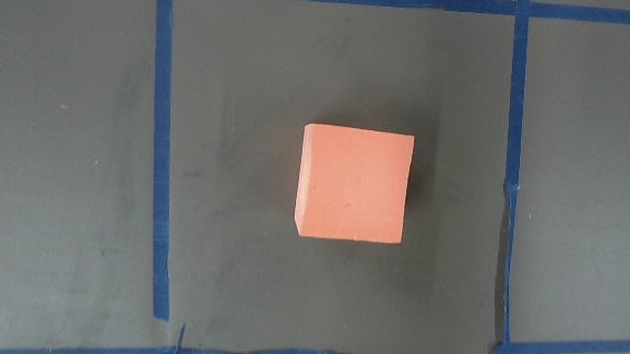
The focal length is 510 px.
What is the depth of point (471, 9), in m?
0.337
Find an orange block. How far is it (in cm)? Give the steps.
Location: (353, 177)
Edges: (346, 239), (360, 129)
Size in pixels = √((360 − 346)² + (239 − 129)²) = 111 px
Real size ≈ 6.1 cm
Distance = focal length × real size / size in pixels = 510 × 6.1 / 111 = 28.0 cm
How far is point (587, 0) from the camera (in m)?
0.346
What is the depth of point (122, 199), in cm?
32.4
